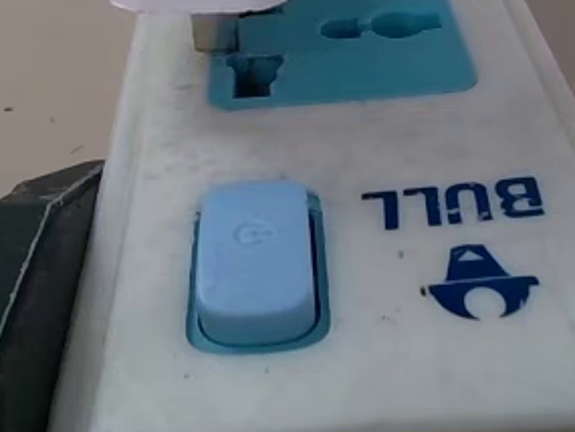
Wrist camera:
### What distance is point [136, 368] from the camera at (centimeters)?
Approx. 7 centimeters

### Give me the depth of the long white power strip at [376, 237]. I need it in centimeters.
Approx. 8 centimeters

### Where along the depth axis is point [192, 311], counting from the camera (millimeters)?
Approx. 72 millimeters

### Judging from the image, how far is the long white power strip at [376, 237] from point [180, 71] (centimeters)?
Approx. 4 centimeters

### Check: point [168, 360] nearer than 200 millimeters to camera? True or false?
True

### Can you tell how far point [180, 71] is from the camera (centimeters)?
Approx. 10 centimeters

